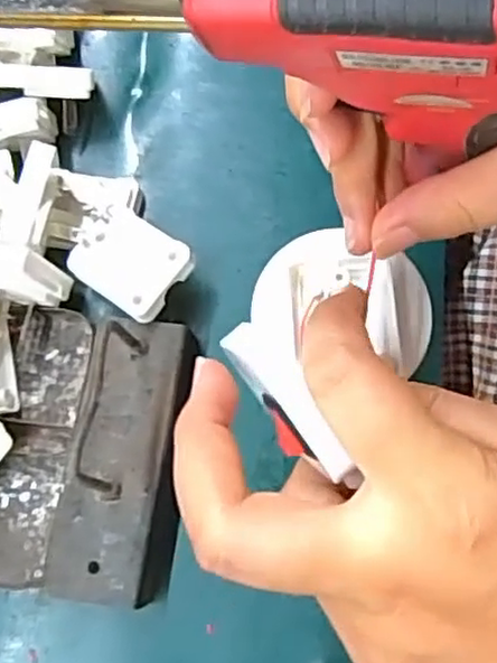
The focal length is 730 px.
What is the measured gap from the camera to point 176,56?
377 mm

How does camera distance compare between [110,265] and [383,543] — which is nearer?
[383,543]

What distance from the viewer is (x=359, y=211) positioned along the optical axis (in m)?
0.23

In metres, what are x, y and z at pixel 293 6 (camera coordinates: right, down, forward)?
(0.009, -0.066, 0.141)

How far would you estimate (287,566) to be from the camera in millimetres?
189

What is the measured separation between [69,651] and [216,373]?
0.17m

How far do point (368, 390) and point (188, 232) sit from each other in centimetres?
19.4

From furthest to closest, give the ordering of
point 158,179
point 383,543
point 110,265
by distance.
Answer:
point 158,179
point 110,265
point 383,543

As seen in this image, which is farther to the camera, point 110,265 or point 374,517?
point 110,265

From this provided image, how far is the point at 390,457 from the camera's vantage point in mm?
181

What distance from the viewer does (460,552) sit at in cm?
17.8

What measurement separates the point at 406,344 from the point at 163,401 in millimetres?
108

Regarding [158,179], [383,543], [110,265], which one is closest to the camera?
[383,543]

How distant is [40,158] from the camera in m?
0.32

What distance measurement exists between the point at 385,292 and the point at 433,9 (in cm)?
14.0

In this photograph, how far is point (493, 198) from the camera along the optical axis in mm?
209

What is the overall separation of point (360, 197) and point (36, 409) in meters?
0.18

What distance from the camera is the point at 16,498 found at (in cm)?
32.5

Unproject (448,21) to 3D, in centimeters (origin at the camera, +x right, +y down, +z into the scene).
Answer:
(3.9, -6.0, 13.4)

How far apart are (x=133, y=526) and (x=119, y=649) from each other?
0.166ft

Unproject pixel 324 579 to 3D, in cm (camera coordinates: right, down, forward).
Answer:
(1.9, 5.8, 18.9)

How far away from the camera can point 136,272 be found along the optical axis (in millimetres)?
321

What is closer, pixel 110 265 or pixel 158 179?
pixel 110 265
